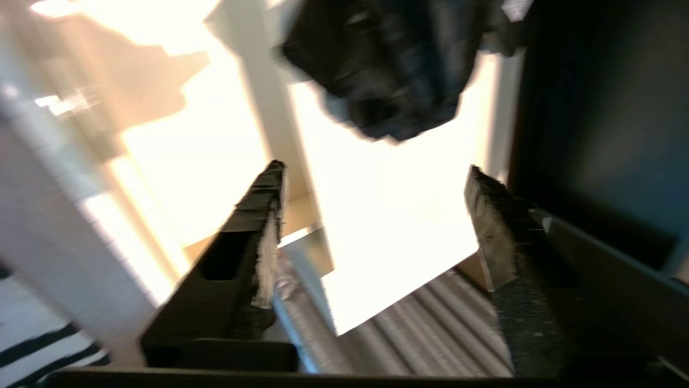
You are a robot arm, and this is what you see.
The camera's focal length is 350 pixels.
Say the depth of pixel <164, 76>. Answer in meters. I'd estimate 0.341 m.
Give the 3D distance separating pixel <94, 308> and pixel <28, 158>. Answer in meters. Estimated: 0.330 m.
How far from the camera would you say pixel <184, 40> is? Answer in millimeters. Maybe 335 mm.
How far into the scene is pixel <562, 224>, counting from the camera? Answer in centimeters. Roughly 51.3 cm from the viewpoint.
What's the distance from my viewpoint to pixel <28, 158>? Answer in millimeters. Pixel <28, 158> sits about 556 mm away.
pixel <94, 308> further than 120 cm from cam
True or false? false
